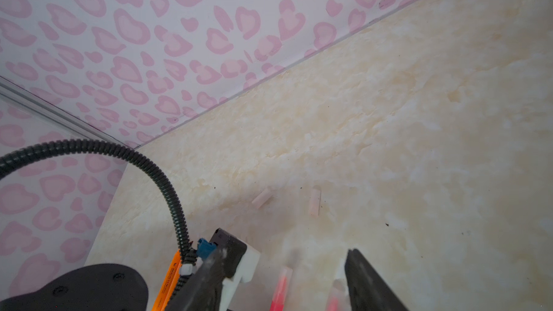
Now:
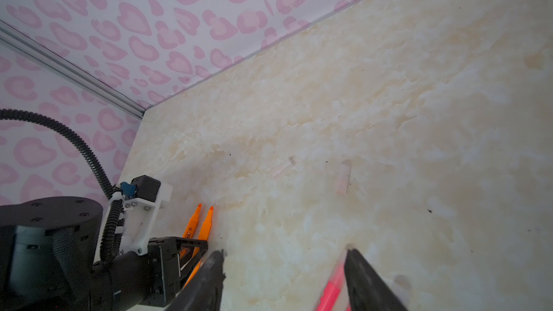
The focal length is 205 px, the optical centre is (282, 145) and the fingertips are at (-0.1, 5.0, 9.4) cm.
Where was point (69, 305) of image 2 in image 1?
out of view
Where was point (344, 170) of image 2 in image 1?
[315, 194]
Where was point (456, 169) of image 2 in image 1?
[405, 186]
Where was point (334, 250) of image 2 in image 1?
[310, 269]
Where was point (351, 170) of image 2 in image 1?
[321, 193]
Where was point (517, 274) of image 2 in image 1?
[457, 272]
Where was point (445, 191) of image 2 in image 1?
[398, 205]
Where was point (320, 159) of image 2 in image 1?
[295, 186]
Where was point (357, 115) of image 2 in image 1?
[325, 145]
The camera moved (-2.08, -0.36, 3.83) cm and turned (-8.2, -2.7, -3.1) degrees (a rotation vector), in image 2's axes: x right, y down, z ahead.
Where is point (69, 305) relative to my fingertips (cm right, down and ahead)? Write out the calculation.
In image 1: out of view, so can't triangulate
Depth by eye ≈ 17.4 cm
Right of the camera ≈ -18.2 cm
Down from the camera ≈ 12.8 cm
Offset = (right, down, depth) − fingertips = (-18.2, 12.8, 17.4) − (-0.1, 5.0, 9.4) = (-18.1, 7.8, 8.0) cm
Between the fingers? no
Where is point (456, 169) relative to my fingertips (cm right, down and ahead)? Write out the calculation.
In image 1: (405, 186)
Lens distortion: small
With the camera's turn undone = (405, 186) rotated by (8.2, 2.7, 3.1) degrees = (414, 164)
Shift in x = 414 − 456 = -42 px
Pixels from centre = 414 − 282 = 132 px
Depth = (focal length × move right − pixels from centre × move ahead) / shift = (205 × (-2.08) − 132 × 3.83) / (-42) = (-426.4 − 505.56) / (-42) = -931.96 / (-42) = 22.2 cm
Right of the camera = (x − centre x) × depth / focal length = (456 − 282) × 22.2 / 205 = 18.8 cm
Down from the camera = (y − centre y) × depth / focal length = (169 − 145) × 22.2 / 205 = 2.6 cm
Offset = (right, down, depth) − fingertips = (18.8, 2.6, 22.2) − (-0.1, 5.0, 9.4) = (18.9, -2.4, 12.8) cm
Between the fingers? no
